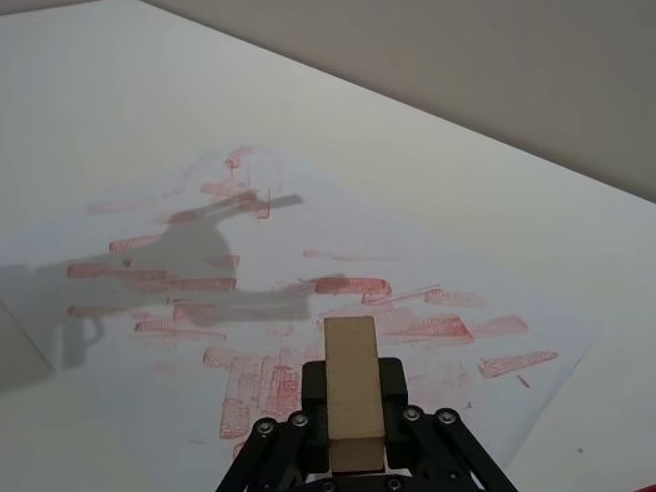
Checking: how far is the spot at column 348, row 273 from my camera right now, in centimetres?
27.6 cm.

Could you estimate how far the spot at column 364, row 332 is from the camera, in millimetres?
Its depth is about 161 mm.

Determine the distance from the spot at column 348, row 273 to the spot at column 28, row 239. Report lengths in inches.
They're about 7.5 in apart.

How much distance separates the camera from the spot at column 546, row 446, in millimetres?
It's roughly 198 mm from the lens.

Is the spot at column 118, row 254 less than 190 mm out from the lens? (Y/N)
N

